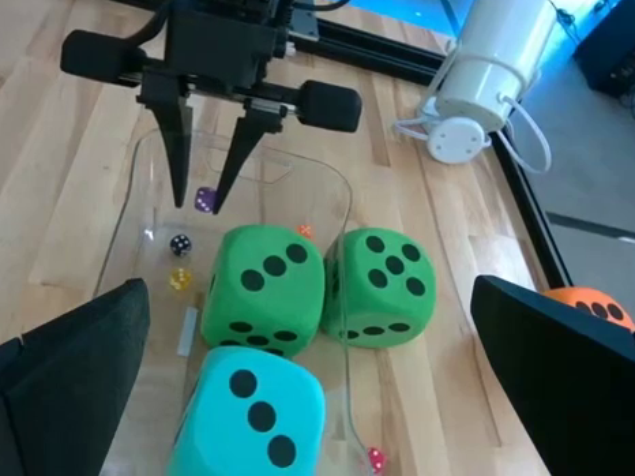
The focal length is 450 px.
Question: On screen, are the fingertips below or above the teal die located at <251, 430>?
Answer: above

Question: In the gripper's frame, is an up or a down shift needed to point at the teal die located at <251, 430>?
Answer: down

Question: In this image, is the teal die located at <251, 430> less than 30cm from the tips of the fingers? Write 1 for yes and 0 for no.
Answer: 1

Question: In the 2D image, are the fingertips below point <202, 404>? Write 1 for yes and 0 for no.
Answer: 0

